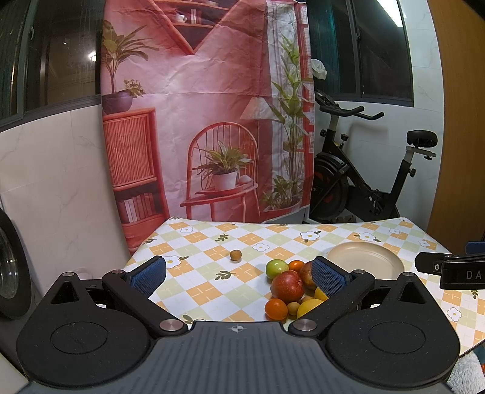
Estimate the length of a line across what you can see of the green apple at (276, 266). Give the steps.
True size ≈ 4.6 cm
Edges: (265, 273), (285, 261)
Size in pixels = sqrt((285 - 265)^2 + (273 - 261)^2) = 23 px
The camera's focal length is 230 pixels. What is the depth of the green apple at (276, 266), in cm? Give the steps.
Distance from the camera = focal length * true size / size in pixels = 230 * 4.6 / 23 = 46.0 cm
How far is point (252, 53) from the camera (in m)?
0.987
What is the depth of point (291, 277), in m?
0.385
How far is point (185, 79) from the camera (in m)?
0.846
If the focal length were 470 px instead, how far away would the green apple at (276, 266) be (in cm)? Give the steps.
Distance from the camera = focal length * true size / size in pixels = 470 * 4.6 / 23 = 94.0 cm
